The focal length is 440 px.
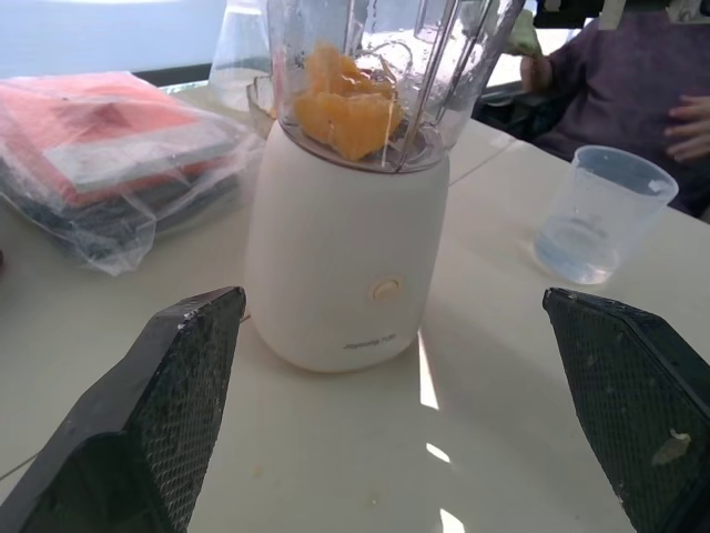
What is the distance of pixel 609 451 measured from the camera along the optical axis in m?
0.077

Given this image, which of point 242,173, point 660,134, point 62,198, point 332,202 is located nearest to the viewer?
point 332,202

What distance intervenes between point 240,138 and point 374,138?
254 mm

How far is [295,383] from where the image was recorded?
0.306 m

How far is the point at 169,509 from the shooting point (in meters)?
0.063

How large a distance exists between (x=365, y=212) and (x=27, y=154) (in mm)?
302

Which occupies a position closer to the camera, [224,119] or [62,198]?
[62,198]

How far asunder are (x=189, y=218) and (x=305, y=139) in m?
0.203

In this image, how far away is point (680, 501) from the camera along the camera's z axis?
0.063 metres

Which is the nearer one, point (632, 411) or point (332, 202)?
point (632, 411)

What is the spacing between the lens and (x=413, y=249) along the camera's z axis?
0.269 metres

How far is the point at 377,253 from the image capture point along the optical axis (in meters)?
0.258

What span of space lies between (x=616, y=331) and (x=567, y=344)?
0.018m

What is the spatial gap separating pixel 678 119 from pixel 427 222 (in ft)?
2.982

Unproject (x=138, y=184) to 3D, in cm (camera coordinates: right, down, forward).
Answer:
(-17.3, -6.8, 35.1)

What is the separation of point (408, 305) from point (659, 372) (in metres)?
0.231

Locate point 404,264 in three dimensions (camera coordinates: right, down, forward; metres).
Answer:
(0.031, -0.002, 0.271)

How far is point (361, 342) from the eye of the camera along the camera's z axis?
0.968 ft

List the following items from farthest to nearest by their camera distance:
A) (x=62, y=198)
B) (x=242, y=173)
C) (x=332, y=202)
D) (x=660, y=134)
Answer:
(x=660, y=134) > (x=242, y=173) > (x=62, y=198) > (x=332, y=202)

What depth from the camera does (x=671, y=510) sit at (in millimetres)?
64

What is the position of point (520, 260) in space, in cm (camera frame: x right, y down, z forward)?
(17.6, -0.9, 46.2)

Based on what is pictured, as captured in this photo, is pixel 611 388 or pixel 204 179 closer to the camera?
pixel 611 388

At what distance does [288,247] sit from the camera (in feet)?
0.868
